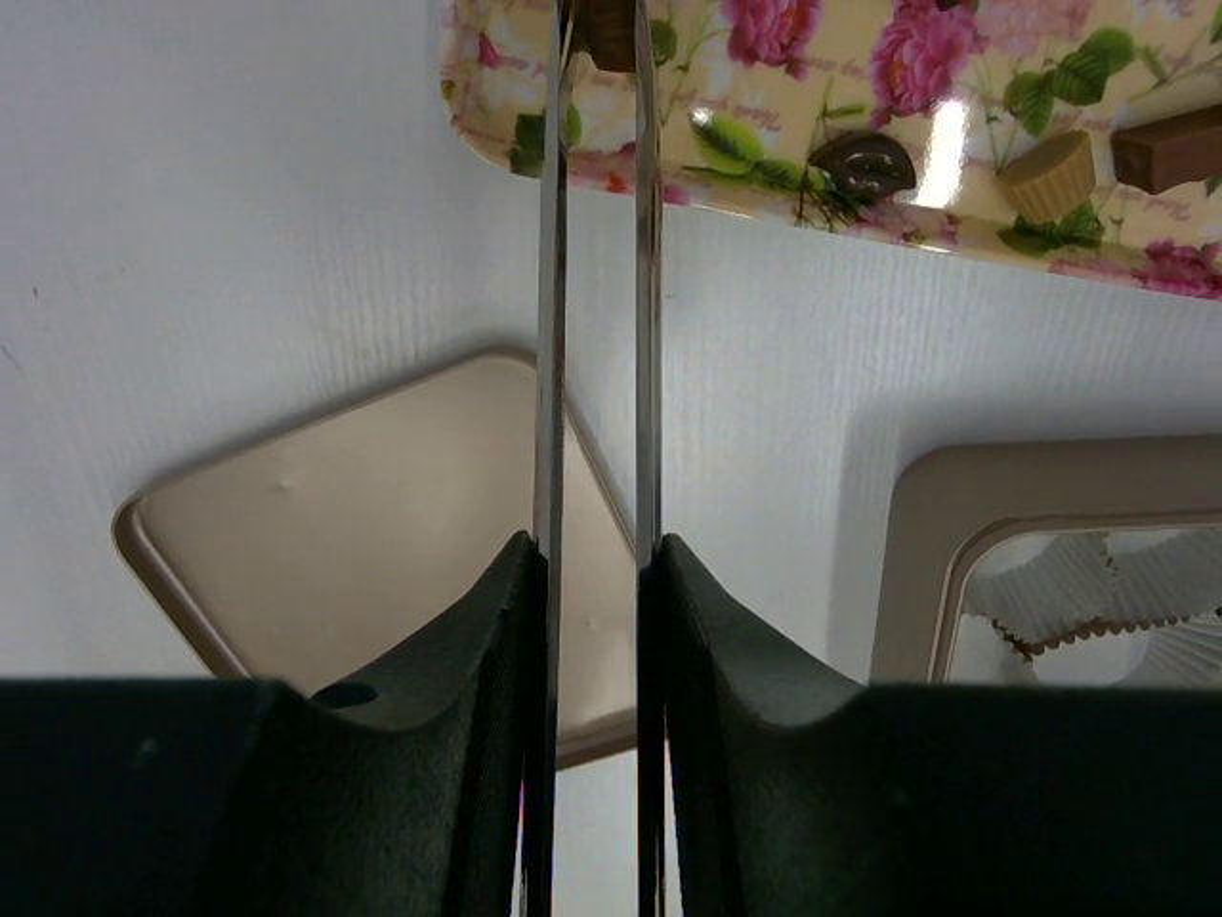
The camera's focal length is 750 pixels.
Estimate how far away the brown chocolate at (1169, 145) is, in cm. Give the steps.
True span ~ 1.9 cm
Endpoints: (1163, 121), (1179, 182)
Span in the image = sqrt((1179 - 1163)**2 + (182 - 121)**2) = 63 px
Depth = focal length * true span / span in the image = 750 * 1.9 / 63 = 22.6 cm
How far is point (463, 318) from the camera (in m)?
0.257
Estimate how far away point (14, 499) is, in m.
0.290
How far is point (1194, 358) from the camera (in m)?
0.258
